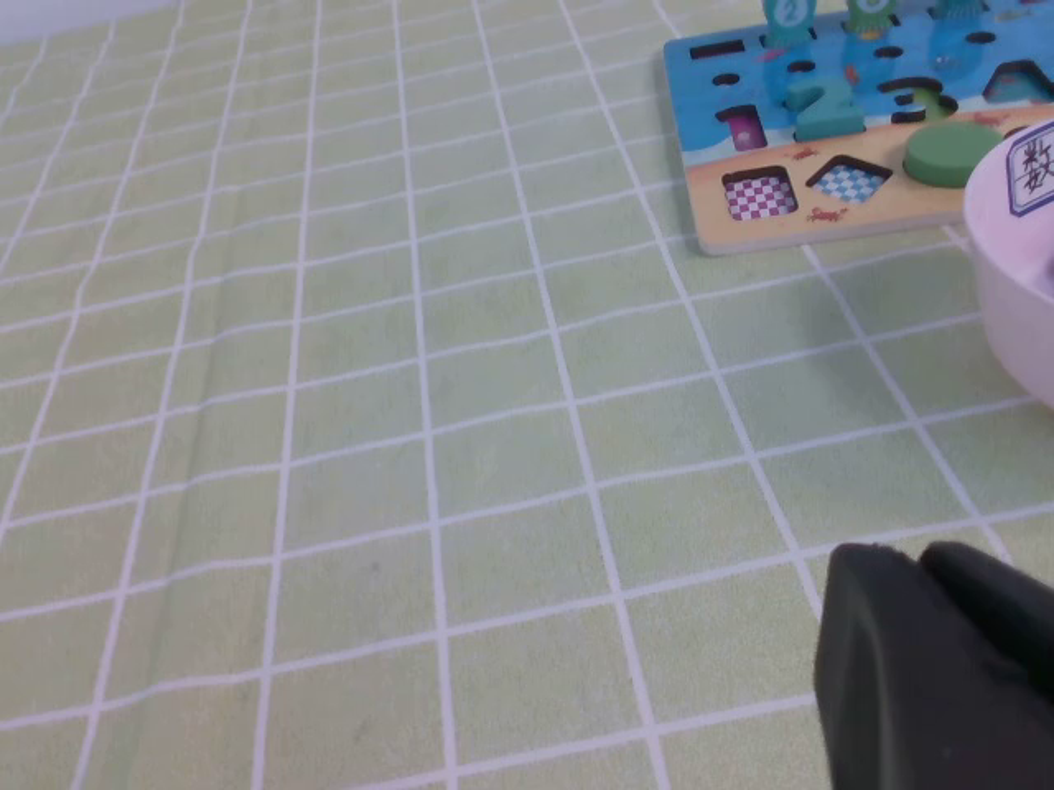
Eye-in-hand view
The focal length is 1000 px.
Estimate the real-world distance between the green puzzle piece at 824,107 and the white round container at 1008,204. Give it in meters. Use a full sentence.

distance from the green puzzle piece at 824,107 to the white round container at 1008,204 is roughly 0.121 meters

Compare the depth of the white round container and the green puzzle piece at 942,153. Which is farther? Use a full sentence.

Comparing how far the white round container and the green puzzle piece at 942,153 are from the camera, the farther is the green puzzle piece.

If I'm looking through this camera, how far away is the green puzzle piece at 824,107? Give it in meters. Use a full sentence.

The range from the camera to the green puzzle piece at 824,107 is 0.416 meters.

